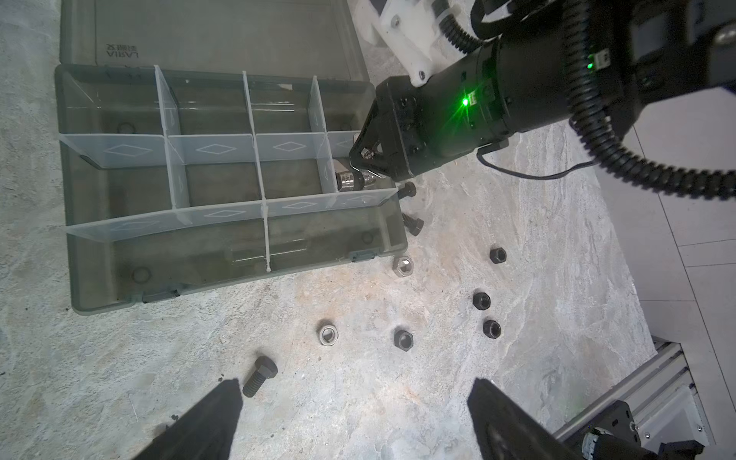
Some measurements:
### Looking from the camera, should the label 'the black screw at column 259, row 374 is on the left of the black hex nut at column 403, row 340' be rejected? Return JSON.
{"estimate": "no"}

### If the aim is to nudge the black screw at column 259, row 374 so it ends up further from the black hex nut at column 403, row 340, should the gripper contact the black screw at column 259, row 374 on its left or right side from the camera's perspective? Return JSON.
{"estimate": "right"}

